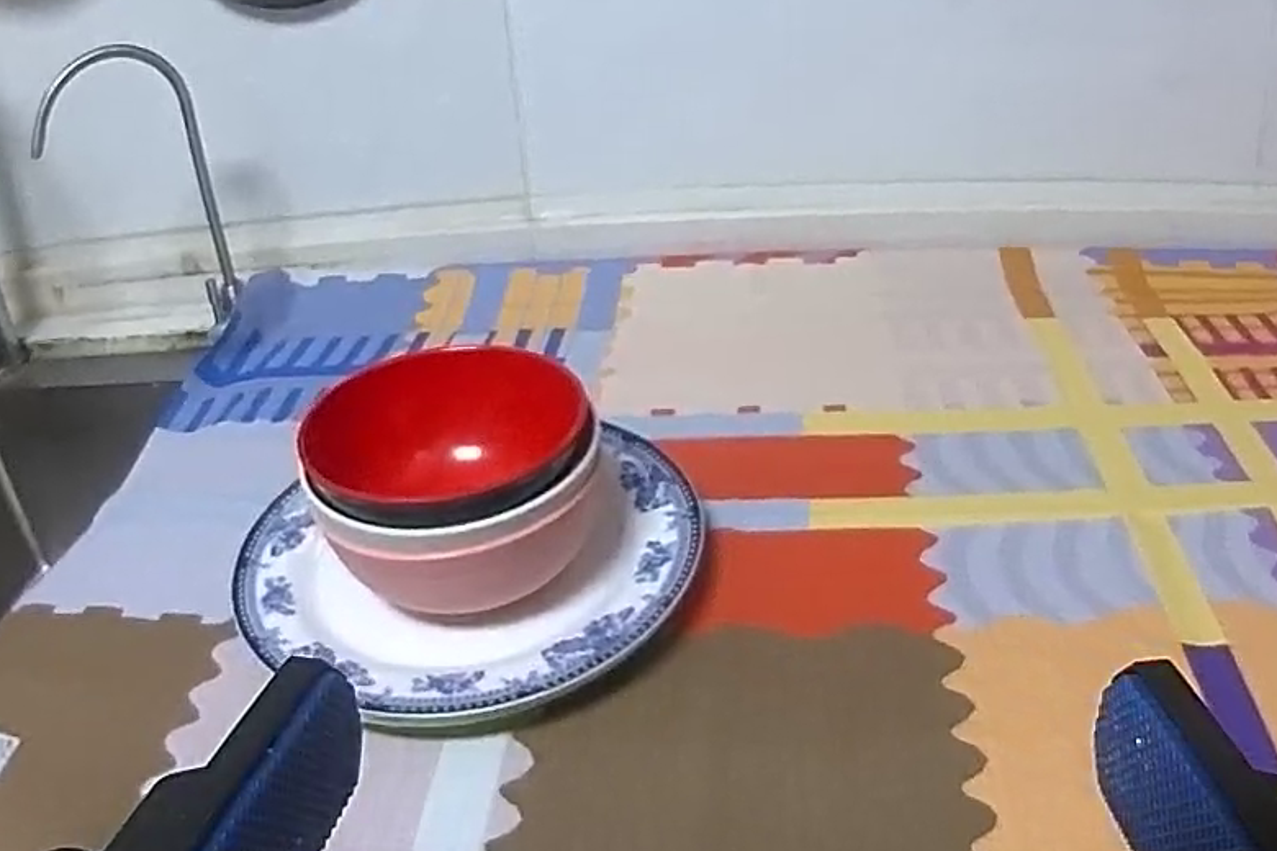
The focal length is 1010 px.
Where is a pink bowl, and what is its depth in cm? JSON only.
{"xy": [470, 578], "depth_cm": 37.1}
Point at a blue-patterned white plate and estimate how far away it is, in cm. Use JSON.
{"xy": [426, 673], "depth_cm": 37.2}
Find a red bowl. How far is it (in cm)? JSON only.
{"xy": [434, 437], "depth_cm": 43.5}
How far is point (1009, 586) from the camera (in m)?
0.435
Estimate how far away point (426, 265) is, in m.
0.760
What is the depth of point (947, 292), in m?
0.697
